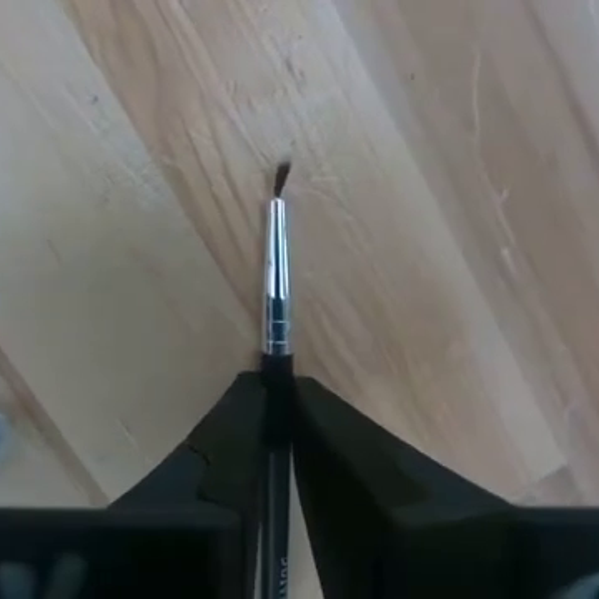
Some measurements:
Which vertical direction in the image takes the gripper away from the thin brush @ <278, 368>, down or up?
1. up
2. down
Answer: 2
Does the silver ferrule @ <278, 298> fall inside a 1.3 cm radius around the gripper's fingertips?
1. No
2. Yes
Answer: 1
